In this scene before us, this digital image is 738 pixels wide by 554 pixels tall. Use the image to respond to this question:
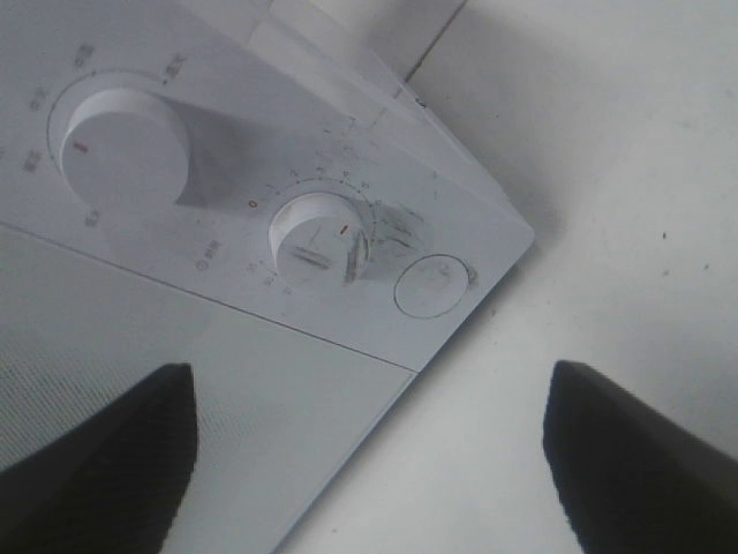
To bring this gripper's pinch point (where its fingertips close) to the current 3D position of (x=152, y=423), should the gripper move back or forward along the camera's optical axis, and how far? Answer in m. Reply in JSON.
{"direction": "back", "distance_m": 0.023}

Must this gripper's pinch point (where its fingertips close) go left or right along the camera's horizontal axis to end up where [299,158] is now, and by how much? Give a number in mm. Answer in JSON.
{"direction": "left", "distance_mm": 26}

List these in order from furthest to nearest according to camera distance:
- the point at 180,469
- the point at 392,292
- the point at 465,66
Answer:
the point at 465,66
the point at 392,292
the point at 180,469

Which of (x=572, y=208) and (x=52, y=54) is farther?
(x=572, y=208)

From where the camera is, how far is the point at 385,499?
30.4 cm

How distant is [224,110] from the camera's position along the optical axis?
0.196 metres

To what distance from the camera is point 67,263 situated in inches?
8.34

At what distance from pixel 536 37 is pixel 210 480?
31.9 cm

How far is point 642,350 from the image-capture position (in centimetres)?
22.0

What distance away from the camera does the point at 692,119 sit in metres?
0.246

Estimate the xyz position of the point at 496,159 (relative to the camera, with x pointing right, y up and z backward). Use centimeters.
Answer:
(7.6, 5.6, -34.2)

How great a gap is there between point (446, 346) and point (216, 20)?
198mm

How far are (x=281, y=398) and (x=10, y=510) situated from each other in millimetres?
213

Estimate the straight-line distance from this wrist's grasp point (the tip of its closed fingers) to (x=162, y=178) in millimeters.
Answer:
110

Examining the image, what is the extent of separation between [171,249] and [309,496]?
0.175 m

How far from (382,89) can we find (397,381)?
0.530ft

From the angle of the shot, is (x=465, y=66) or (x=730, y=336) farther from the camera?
(x=465, y=66)

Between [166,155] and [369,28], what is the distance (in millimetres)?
465

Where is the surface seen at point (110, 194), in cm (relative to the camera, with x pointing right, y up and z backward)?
(-8.3, 1.9, -18.6)

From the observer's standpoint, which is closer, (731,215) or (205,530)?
(731,215)

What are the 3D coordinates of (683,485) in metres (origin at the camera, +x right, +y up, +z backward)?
(0.040, -0.030, -0.075)

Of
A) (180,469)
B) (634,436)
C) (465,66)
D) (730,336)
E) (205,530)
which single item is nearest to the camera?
(634,436)

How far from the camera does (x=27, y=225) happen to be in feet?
0.657

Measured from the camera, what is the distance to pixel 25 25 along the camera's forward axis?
169mm

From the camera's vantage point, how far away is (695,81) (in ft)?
0.834

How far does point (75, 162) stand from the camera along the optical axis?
6.99 inches

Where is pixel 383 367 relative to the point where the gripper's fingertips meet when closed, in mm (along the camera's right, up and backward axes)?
(7, -25, -163)
